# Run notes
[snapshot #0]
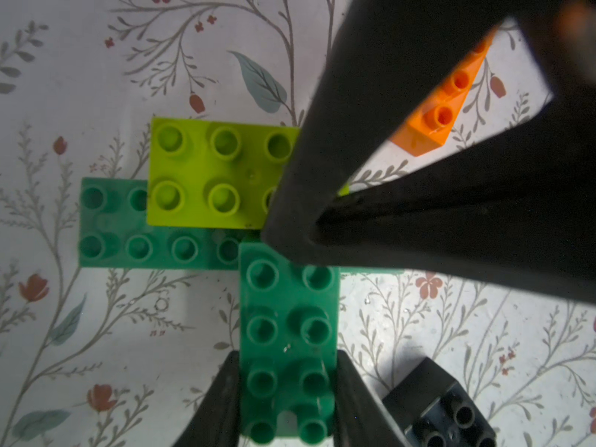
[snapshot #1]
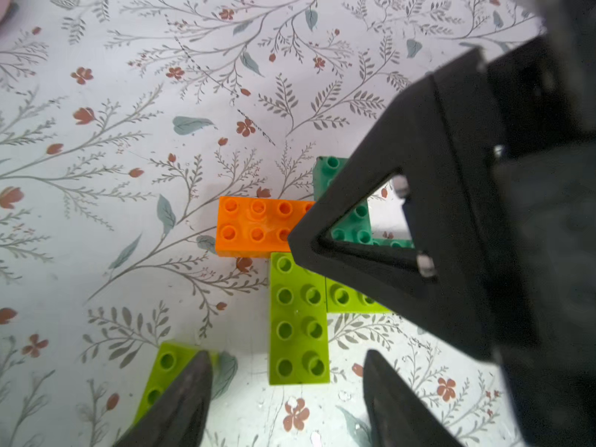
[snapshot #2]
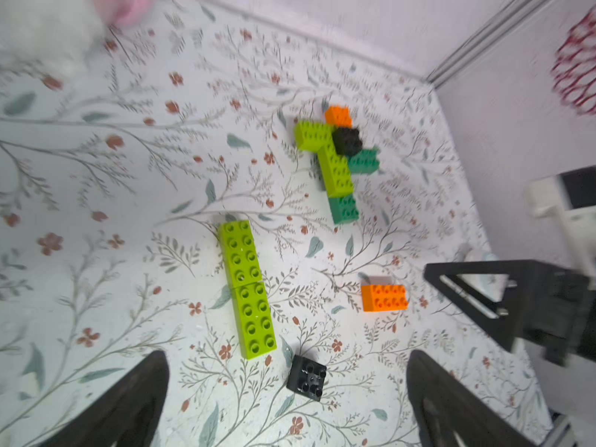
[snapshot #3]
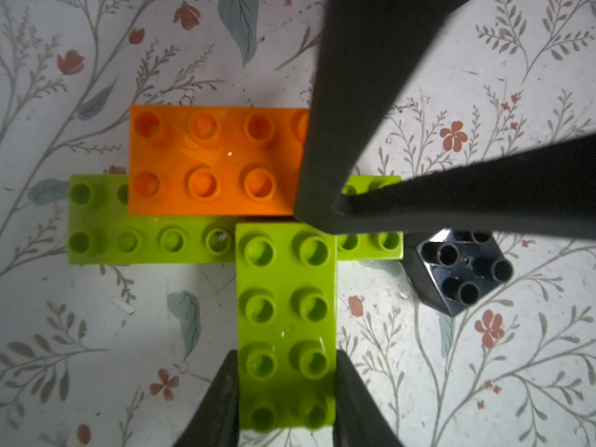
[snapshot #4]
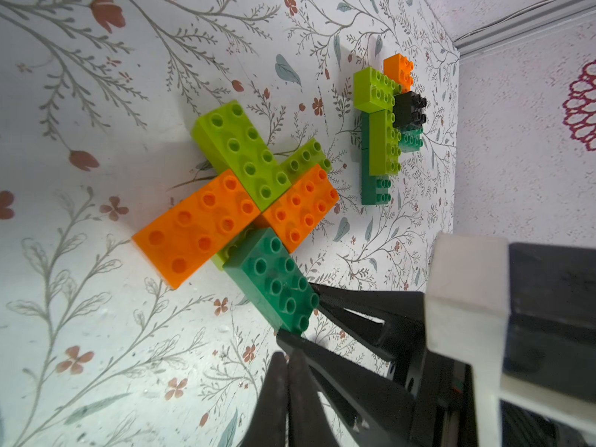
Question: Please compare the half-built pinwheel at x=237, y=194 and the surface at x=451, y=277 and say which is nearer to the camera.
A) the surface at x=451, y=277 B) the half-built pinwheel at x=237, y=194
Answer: A)

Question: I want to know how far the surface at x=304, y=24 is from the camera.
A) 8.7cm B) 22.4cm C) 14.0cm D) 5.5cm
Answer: B)

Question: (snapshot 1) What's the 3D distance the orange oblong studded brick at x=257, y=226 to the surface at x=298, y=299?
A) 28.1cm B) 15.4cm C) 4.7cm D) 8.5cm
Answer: C)

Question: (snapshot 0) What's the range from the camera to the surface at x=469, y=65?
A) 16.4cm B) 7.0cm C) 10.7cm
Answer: C)

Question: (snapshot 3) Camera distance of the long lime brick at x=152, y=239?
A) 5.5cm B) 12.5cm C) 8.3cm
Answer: C)

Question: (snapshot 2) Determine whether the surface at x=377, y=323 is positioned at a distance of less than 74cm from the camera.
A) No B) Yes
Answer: B)

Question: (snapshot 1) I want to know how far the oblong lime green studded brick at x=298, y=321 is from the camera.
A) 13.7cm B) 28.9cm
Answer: A)

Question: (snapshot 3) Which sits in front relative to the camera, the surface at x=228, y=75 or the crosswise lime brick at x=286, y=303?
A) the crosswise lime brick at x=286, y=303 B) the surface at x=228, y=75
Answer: A)

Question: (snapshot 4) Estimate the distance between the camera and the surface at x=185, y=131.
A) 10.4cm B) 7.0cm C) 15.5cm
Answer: C)

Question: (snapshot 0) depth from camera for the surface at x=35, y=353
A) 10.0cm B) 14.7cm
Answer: A)

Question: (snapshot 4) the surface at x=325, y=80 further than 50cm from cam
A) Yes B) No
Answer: B)

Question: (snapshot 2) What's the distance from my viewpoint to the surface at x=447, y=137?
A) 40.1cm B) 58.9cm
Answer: B)

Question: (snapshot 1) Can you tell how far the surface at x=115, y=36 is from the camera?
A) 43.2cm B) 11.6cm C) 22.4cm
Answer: C)

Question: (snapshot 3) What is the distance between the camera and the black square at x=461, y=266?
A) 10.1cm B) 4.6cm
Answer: A)

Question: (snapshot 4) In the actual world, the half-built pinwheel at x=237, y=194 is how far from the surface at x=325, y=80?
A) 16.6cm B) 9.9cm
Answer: A)

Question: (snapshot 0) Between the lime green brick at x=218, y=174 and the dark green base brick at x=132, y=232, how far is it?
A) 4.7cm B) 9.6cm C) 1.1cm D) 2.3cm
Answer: A)

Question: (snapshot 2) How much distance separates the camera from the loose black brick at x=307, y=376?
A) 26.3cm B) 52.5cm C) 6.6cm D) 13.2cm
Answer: A)

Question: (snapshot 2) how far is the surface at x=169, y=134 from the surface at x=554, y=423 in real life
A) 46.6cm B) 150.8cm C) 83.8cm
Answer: C)

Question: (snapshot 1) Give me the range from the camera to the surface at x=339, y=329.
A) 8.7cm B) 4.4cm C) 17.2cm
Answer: C)

